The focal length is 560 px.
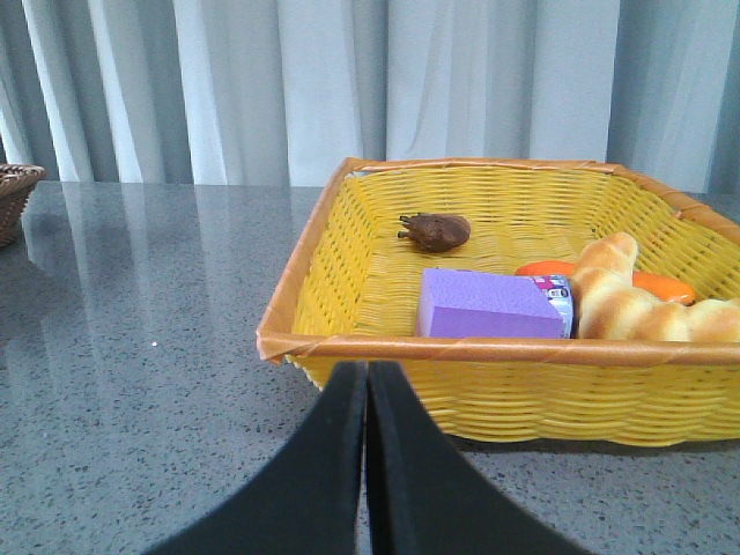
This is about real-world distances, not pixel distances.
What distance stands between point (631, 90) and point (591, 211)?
0.691 ft

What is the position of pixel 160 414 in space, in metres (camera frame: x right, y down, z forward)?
(-0.115, 0.080, 0.307)

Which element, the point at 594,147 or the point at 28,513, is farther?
the point at 594,147

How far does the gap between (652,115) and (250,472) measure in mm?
606

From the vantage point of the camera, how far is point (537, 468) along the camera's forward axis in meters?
0.263

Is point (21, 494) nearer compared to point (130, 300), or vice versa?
point (21, 494)

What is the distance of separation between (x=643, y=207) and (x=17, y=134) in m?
0.781

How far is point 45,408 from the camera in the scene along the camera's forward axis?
312 mm

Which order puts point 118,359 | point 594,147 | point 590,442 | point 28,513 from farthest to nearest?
1. point 594,147
2. point 118,359
3. point 590,442
4. point 28,513

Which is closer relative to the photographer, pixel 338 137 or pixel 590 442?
pixel 590 442

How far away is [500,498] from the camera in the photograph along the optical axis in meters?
0.068

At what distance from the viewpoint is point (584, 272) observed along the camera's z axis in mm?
332

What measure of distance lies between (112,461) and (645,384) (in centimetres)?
24.6

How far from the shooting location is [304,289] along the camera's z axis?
11.79 inches

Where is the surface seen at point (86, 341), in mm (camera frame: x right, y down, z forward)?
(-191, 50, 378)

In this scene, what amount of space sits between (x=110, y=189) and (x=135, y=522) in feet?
1.859

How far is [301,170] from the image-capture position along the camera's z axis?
731 mm

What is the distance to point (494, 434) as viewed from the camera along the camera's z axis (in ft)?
0.843

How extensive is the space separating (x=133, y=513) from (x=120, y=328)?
17.4 centimetres

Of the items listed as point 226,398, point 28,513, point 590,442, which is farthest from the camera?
point 226,398

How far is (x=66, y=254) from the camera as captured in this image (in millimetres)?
516

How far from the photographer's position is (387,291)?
1.383 ft

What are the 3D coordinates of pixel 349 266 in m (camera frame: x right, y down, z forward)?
(-0.018, 0.001, 0.406)
